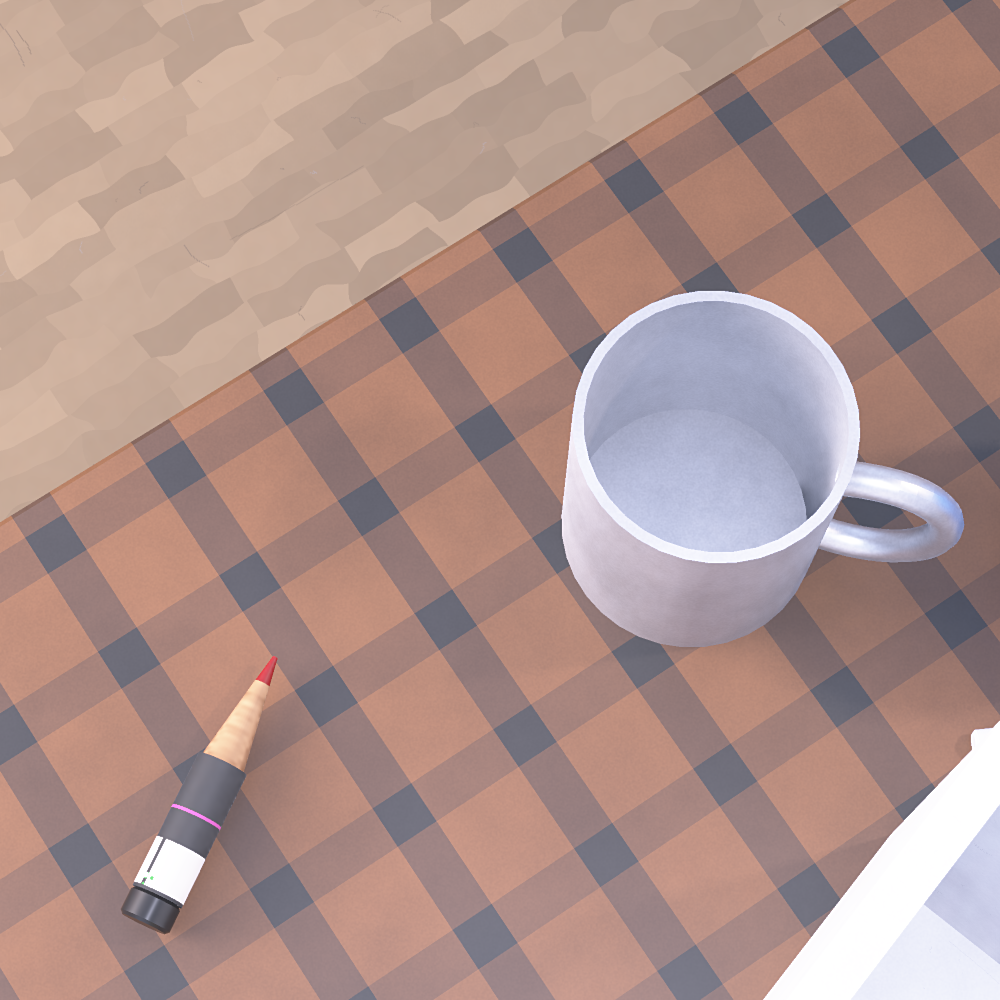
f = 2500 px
Can you estimate how wide the marker near (197, 815) actually is? Tell me briefly. -> That'd be about 0.015 meters.
Can you estimate how long the marker near (197, 815) is? Tell me briefly. -> It measures roughly 0.088 meters.
From the mug near (722, 470), how far is the marker near (197, 815)? Tell me briefly. -> Straight line: 0.191 meters.
